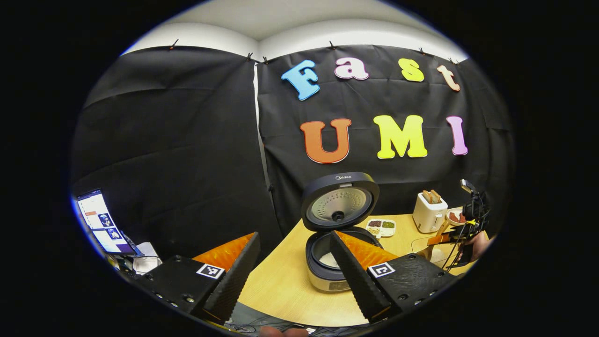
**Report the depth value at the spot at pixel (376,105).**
0.777m

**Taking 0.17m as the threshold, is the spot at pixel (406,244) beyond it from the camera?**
yes

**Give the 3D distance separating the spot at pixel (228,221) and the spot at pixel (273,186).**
0.420m

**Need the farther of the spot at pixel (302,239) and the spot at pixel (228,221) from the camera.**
the spot at pixel (228,221)

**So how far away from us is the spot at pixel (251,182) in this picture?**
0.955m

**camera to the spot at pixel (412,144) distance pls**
0.732m

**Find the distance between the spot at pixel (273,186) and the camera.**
1.049m

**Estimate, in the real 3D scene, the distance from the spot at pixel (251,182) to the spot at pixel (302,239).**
0.540m

